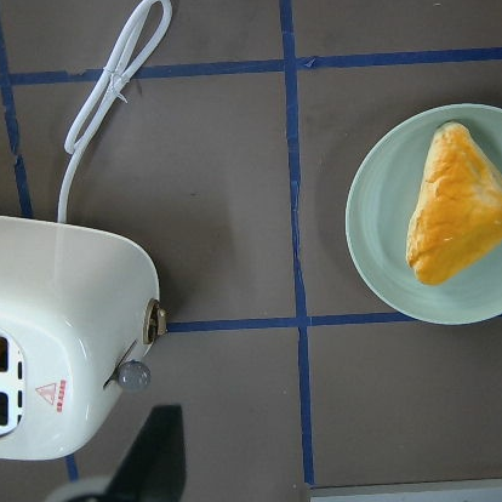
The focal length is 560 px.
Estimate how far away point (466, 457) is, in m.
0.58
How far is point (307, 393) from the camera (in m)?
0.56
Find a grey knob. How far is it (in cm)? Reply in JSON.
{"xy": [132, 380], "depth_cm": 39.5}
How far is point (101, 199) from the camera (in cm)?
50.6
